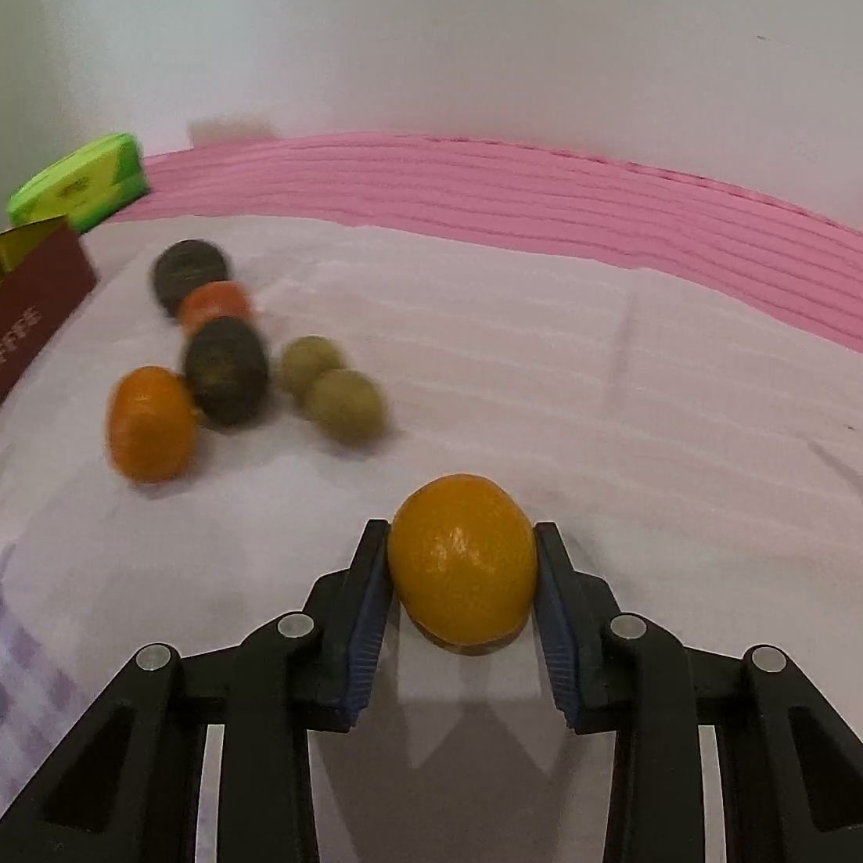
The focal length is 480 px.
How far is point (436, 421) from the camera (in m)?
0.160
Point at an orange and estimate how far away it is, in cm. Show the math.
Position in the image: (458, 541)
Edge pixels: (387, 560), (536, 560)
Size in the image = 536 - 387 = 149 px
Real size ≈ 3.4 cm
Depth = focal length · real size / size in the image = 480 · 3.4 / 149 = 11.0 cm
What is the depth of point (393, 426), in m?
0.159
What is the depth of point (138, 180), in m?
0.324
